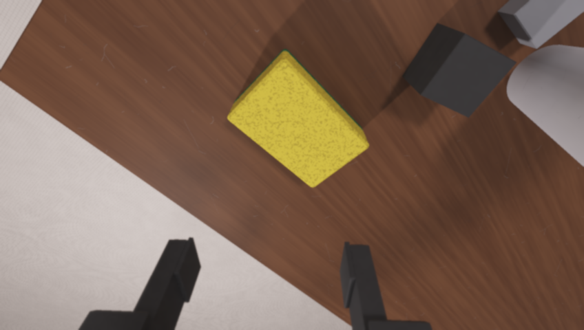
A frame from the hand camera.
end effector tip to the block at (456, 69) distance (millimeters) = 167
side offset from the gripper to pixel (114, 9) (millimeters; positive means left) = +123
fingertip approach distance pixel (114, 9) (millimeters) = 154
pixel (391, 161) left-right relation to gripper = right
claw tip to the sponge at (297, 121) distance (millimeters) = 126
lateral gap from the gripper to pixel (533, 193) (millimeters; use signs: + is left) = -259
